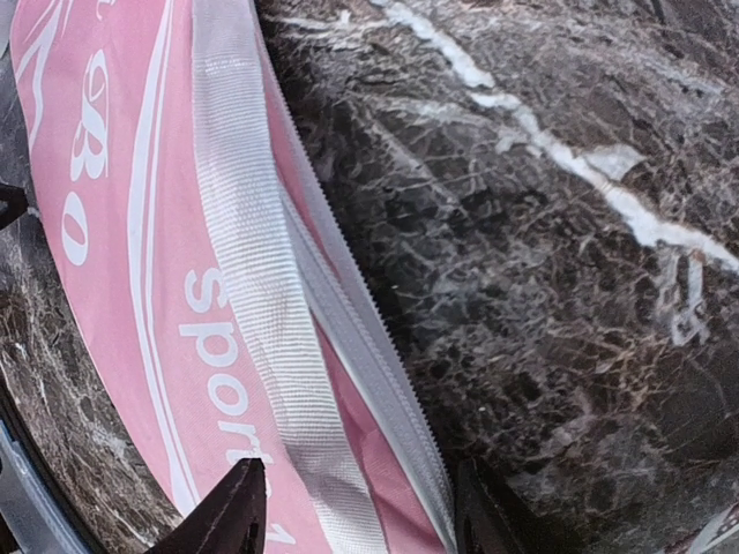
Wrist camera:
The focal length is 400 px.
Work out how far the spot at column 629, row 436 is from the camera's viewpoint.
The camera is 0.077 m from the spot at column 629, row 436.
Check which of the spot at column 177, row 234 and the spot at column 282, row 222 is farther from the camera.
The spot at column 177, row 234 is deeper.
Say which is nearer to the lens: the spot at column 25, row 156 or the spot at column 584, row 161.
The spot at column 584, row 161, it seems.
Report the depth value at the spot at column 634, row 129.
Roughly 0.072 m.
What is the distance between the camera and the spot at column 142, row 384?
The spot at column 142, row 384 sits about 0.146 m away.
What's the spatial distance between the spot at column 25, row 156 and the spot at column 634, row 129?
About 0.333 m apart.
